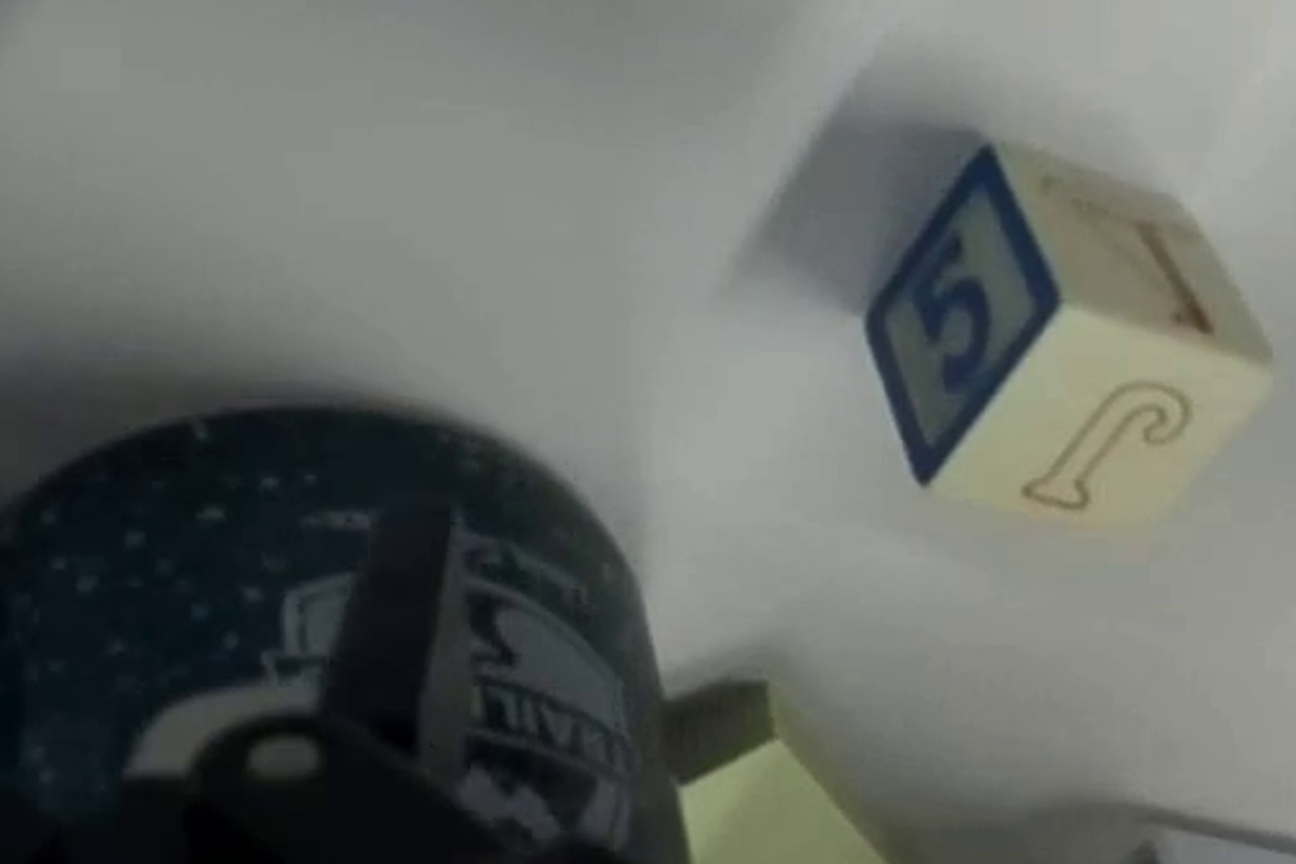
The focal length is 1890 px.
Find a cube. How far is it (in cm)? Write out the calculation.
Location: (1065, 338)
Edge pixels: (886, 286), (1251, 411)
Apparent span = √((1251 - 886)² + (411 - 286)²) = 386 px
Real span ≈ 4.4 cm
Depth = focal length · real span / apparent span = 1890 · 4.4 / 386 = 21.5 cm
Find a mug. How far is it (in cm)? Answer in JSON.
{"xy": [153, 582], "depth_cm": 20.9}
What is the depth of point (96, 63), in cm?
19.7
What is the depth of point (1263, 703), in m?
0.303
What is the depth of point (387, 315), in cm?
22.5
